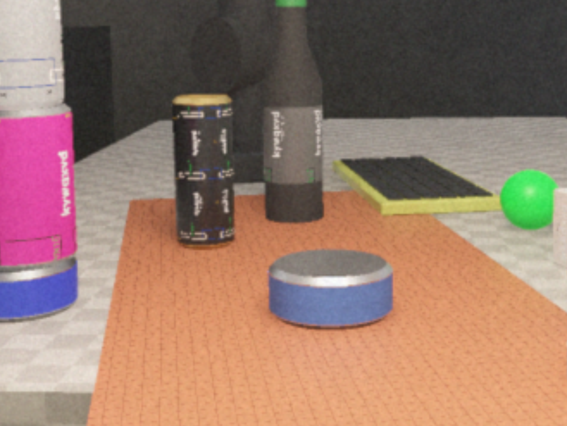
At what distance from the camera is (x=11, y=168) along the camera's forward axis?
629 millimetres

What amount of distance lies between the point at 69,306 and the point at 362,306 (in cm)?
21.1

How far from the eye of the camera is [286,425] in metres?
0.478

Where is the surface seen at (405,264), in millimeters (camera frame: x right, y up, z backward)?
(100, -42, -774)

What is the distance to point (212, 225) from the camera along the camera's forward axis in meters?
0.829

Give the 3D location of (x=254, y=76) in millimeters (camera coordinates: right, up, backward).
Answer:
(-37, 170, -1164)

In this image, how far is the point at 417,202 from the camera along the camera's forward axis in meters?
0.963

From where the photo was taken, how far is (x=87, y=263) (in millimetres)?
805

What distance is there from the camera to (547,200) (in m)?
0.864

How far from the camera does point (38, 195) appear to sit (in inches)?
25.14

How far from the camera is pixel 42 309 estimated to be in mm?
651

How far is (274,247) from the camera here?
841 mm

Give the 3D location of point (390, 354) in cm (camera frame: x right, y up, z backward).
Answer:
(6.4, -8.4, -57.2)
